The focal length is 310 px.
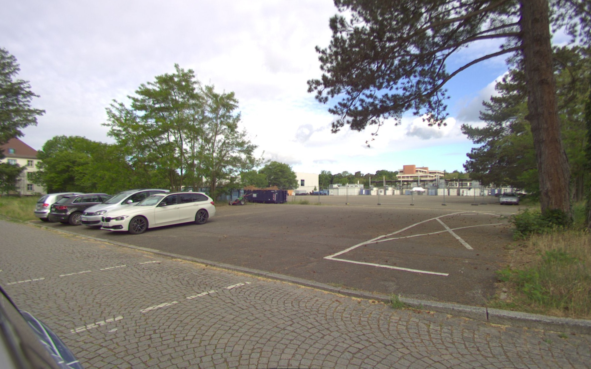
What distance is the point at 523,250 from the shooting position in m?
6.85

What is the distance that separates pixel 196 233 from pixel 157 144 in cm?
1554

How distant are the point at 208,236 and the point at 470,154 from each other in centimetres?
4007

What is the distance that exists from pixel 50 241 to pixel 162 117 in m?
14.1

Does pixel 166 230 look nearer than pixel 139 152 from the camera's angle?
Yes

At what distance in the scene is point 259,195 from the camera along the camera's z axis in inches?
1431

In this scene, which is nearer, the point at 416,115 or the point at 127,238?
the point at 127,238

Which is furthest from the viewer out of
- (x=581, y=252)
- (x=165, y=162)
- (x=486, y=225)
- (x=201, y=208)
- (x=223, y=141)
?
(x=223, y=141)

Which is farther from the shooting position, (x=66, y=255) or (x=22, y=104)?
(x=22, y=104)

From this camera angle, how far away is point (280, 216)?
16029mm

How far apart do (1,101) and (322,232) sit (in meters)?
77.4

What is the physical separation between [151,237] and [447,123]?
46.1 ft

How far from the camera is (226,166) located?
2640 centimetres

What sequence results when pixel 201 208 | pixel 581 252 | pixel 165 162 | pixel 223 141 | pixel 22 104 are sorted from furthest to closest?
pixel 22 104 → pixel 223 141 → pixel 165 162 → pixel 201 208 → pixel 581 252

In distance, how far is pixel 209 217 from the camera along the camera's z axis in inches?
545

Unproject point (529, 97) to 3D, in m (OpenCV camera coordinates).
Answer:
(7.39, -2.58, 9.52)

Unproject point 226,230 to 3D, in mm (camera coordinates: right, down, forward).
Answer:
(-2382, 1707, 11411)

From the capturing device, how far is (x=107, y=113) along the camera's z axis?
68.6 feet

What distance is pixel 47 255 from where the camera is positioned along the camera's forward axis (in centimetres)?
747

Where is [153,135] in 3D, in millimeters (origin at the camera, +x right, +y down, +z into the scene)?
(-9326, -3190, 20858)

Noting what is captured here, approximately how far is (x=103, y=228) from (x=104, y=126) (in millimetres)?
10582

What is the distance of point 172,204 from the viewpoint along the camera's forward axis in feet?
41.4

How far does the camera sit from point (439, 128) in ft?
49.1
